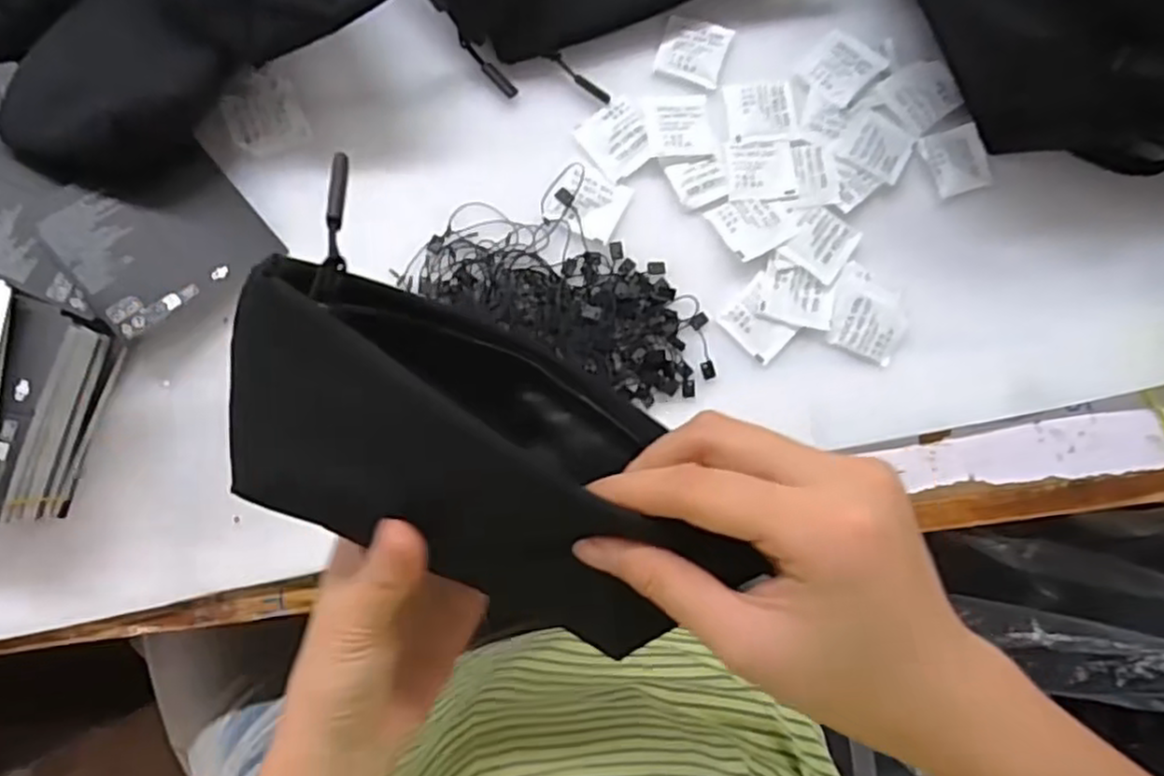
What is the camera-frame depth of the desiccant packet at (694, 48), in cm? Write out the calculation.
Opposite edges: (661, 42), (723, 63)
True span parallel to the image plane ≈ 3.9 cm
Apparent span = √((723 - 661)² + (63 - 42)²) = 65 px
Focal length ≈ 730 px
Distance from the camera = focal length · true span / apparent span = 730 · 3.9 / 65 = 43.8 cm
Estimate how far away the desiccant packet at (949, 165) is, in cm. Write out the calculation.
Opposite edges: (944, 130), (965, 193)
True span parallel to the image plane ≈ 3.9 cm
Apparent span = √((965 - 944)² + (193 - 130)²) = 66 px
Distance from the camera = focal length · true span / apparent span = 730 · 3.9 / 66 = 43.1 cm
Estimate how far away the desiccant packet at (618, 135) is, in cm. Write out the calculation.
Opposite edges: (587, 156), (643, 111)
True span parallel to the image plane ≈ 4.2 cm
Apparent span = √((643 - 587)² + (156 - 111)²) = 72 px
Distance from the camera = focal length · true span / apparent span = 730 · 4.2 / 72 = 42.6 cm
